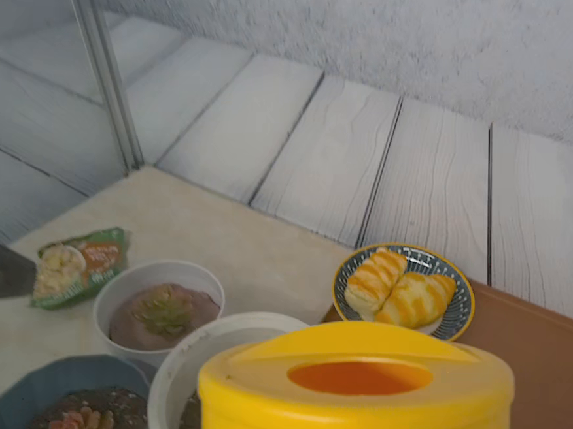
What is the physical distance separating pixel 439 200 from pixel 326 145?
235 millimetres

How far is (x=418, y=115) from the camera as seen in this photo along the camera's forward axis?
2.911 feet

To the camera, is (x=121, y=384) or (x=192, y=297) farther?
(x=192, y=297)

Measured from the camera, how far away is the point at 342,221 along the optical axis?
27.52 inches

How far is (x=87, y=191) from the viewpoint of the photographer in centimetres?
85.5

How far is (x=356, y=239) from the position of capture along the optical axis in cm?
66.5

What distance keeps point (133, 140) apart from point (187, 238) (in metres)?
0.23

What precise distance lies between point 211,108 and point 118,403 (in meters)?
0.65

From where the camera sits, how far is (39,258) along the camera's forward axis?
64.5 centimetres

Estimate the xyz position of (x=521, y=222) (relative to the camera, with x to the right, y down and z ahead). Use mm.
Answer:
(366, 12, 638)

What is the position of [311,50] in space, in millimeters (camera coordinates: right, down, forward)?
(63, -325, 1015)

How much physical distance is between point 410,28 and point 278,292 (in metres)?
0.55

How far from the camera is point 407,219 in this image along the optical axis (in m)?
0.68

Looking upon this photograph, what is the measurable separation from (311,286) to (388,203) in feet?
0.68

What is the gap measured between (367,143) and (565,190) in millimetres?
349

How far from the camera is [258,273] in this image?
627 mm

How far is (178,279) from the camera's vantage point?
0.56 meters

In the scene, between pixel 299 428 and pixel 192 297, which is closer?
pixel 299 428

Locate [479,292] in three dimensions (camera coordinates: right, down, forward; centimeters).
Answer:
(26.8, 10.1, 56.5)

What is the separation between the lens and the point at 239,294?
1.975 feet

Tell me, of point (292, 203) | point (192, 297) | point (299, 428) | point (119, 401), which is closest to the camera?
point (299, 428)

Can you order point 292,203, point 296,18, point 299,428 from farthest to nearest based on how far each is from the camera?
point 296,18
point 292,203
point 299,428
